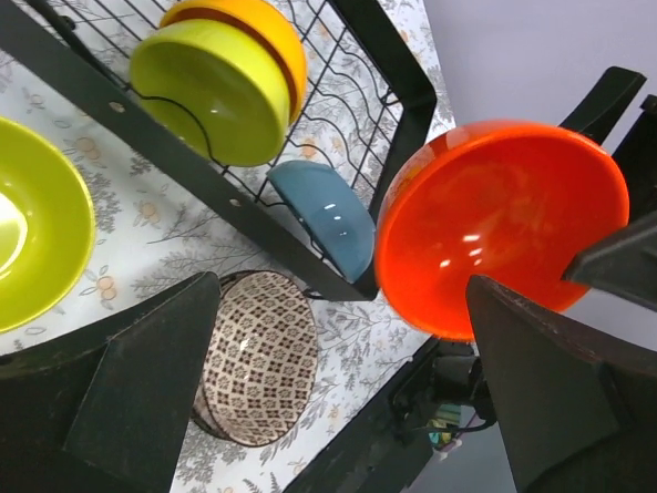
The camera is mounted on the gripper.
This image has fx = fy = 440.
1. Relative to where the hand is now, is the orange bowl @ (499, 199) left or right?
Right
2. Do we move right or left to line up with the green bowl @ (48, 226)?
Left
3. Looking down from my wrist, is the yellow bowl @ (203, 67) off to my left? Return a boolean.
True
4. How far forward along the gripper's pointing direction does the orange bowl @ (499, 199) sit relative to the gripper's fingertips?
About 6.7cm
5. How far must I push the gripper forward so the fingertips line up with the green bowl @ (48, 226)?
About 8.2cm
